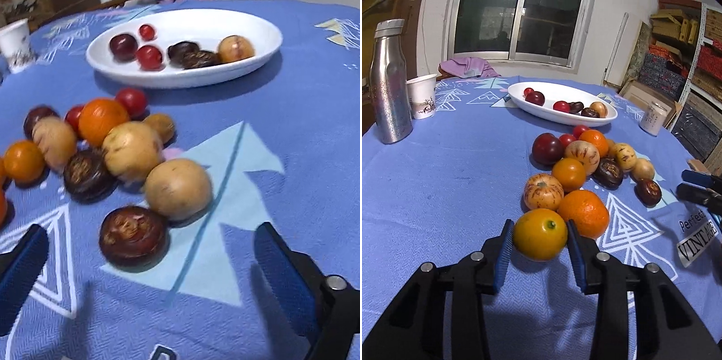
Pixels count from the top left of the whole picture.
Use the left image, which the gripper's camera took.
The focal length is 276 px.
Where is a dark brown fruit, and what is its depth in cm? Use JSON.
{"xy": [133, 237], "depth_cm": 15.3}
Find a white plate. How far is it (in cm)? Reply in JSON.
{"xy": [182, 78], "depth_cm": 25.4}
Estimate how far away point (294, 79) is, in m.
0.282
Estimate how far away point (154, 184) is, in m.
0.172
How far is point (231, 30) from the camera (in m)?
0.383
